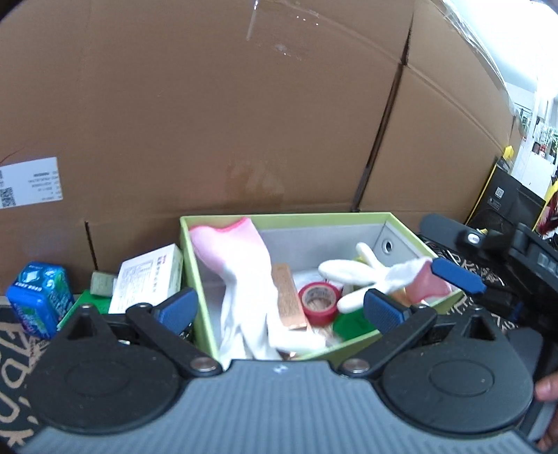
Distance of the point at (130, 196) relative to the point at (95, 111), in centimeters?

Close to 8.2 centimeters.

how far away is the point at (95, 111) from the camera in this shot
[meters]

0.146 meters.

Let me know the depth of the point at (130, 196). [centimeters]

Its depth is about 19.9 centimeters.

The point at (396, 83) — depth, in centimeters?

Maybe 26.4 centimeters.

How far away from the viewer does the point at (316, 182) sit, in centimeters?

Looks like 29.3 centimeters.

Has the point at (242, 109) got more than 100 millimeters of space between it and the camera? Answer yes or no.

yes

